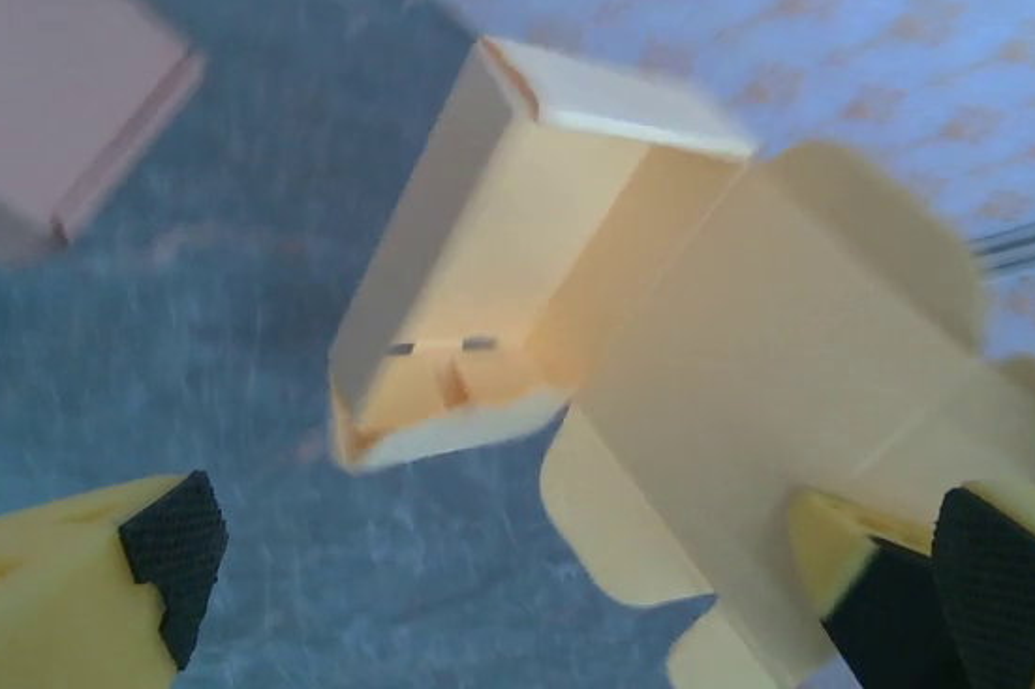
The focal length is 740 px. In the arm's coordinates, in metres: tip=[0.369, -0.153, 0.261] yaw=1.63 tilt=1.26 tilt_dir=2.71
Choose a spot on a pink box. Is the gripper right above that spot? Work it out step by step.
Pink box: at (62, 89)
Where the gripper would land: left of the picture
Error right in the picture ≈ -0.025 m (measured parallel to the ground, though from here the point appears right of the landing spot)
Error up in the picture ≈ 0.165 m
Picture right, in the arm's axes = (cos(yaw), sin(yaw)) = (cos(1.63), sin(1.63)) = (-0.059, 0.998)
Picture up, in the arm's axes = (-sin(yaw), cos(yaw)) = (-0.998, -0.059)
Move = error right * picture right + error up * picture up = -0.025 * (-0.059, 0.998) + 0.165 * (-0.998, -0.059) = (-0.163, -0.035) m
Goal = tip + move = (0.369, -0.153) + (-0.163, -0.035) = (0.206, -0.188) m
Length of the move = sqrt((-0.163)^2 + (-0.035)^2) = 0.167 m
Lined up (within 0.02 m)? 0.167 >= 0.02, so no
